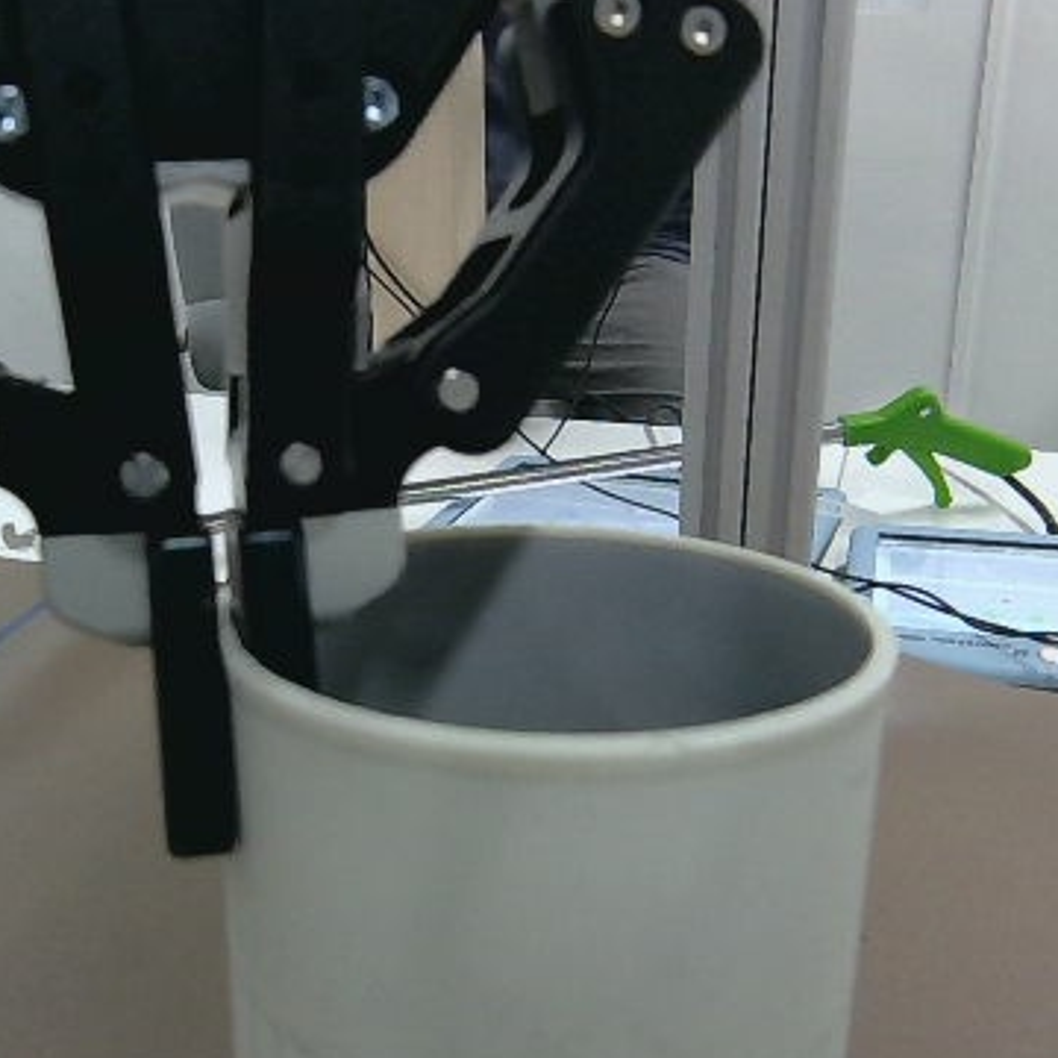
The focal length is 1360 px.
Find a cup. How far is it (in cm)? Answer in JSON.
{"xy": [548, 868], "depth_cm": 14.6}
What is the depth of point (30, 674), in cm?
72.4
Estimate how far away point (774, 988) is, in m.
0.159
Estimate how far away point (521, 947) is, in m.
0.149
